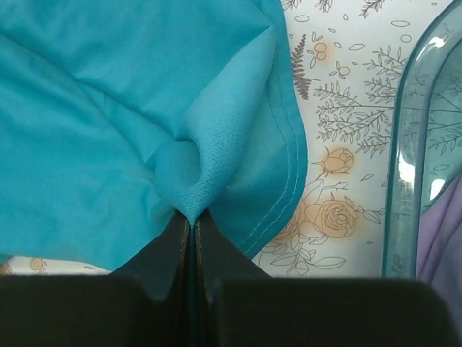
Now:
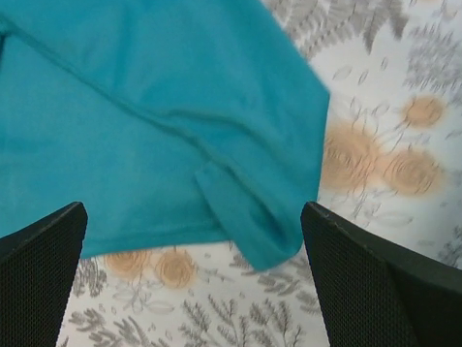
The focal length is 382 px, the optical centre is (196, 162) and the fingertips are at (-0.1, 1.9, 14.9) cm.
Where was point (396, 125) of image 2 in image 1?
[318, 175]
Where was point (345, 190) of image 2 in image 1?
[284, 241]
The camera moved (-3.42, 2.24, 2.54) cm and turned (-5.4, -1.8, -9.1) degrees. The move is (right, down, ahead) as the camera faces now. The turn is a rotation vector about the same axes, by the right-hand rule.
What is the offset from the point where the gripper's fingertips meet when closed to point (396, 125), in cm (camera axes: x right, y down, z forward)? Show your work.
Match in image 1: (318, 175)
Lens distortion: small
Corrected for the turn = (318, 175) rotated by (5.4, 1.8, 9.1) degrees = (330, 159)
Parallax in x = 330 − 396 = -66 px
Pixels from centre = 330 − 196 = 134 px
Depth = (focal length × move right − pixels from centre × move ahead) / parallax = (382 × (-3.42) − 134 × 2.54) / (-66) = (-1306.44 − 340.36) / (-66) = -1646.8 / (-66) = 25.0 cm
Right of the camera ≈ 13.3 cm
Down from the camera ≈ -2.4 cm
From the fingertips = (right, down, depth) − fingertips = (13.3, -2.4, 25.0) − (-0.1, 1.9, 14.9) = (13.4, -4.3, 10.1) cm
Would closing now pinch that exact spot? no
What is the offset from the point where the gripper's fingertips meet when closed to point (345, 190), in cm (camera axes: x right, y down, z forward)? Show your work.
Match in image 1: (284, 241)
Lens distortion: small
Corrected for the turn = (284, 241) rotated by (5.4, 1.8, 9.1) degrees = (284, 218)
Parallax in x = 284 − 345 = -61 px
Pixels from centre = 284 − 196 = 88 px
Depth = (focal length × move right − pixels from centre × move ahead) / parallax = (382 × (-3.42) − 88 × 2.54) / (-61) = (-1306.44 − 223.52) / (-61) = -1529.96 / (-61) = 25.1 cm
Right of the camera = (x − centre x) × depth / focal length = (345 − 196) × 25.1 / 382 = 9.8 cm
Down from the camera = (y − centre y) × depth / focal length = (190 − 162) × 25.1 / 382 = 1.8 cm
From the fingertips = (right, down, depth) − fingertips = (9.8, 1.8, 25.1) − (-0.1, 1.9, 14.9) = (9.9, -0.1, 10.2) cm
Would closing now pinch that exact spot? no
